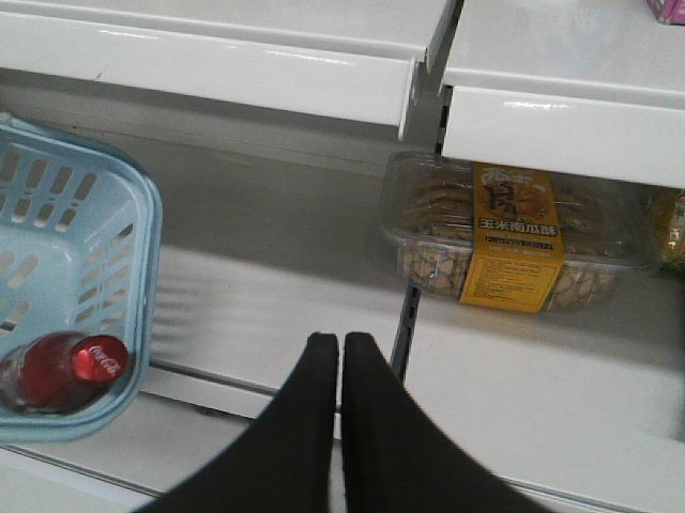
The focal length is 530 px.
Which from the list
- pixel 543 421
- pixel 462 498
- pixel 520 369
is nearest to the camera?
pixel 462 498

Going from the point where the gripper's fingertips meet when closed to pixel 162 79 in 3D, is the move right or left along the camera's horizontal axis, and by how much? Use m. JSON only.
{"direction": "left", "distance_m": 0.091}

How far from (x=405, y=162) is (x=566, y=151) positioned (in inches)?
14.06

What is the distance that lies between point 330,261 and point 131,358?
282 mm

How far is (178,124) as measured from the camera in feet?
2.419

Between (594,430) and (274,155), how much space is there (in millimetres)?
495

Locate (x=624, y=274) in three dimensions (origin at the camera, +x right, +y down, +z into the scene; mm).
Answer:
(235, 30, 449)

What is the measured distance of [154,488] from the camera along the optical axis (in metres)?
0.406

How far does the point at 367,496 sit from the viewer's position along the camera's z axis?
0.209 feet

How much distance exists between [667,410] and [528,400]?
10.8cm

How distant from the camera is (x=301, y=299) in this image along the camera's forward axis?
0.524 meters

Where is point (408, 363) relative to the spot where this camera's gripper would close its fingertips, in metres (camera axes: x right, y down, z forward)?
(0.057, 0.080, 0.344)

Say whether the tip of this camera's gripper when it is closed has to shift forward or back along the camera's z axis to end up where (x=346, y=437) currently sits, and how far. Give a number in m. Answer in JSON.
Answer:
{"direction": "back", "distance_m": 0.018}

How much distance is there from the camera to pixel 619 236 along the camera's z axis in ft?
1.529

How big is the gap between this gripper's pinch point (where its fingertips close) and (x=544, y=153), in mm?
135

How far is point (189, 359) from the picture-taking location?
468 mm

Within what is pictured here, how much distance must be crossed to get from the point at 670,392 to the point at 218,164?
1.853 ft

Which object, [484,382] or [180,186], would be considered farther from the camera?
[180,186]

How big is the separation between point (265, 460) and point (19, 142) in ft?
1.410

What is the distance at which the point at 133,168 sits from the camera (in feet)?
1.283

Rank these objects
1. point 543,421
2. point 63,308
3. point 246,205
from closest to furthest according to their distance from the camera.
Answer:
1. point 543,421
2. point 63,308
3. point 246,205

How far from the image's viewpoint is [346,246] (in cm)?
58.8

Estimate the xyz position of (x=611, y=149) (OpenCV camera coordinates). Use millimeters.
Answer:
(102, -34, 203)

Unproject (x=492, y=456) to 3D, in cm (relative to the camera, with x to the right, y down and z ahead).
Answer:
(11.2, 16.3, 39.9)

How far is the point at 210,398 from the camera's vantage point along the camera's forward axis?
17.80 inches

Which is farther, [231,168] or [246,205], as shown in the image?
[231,168]
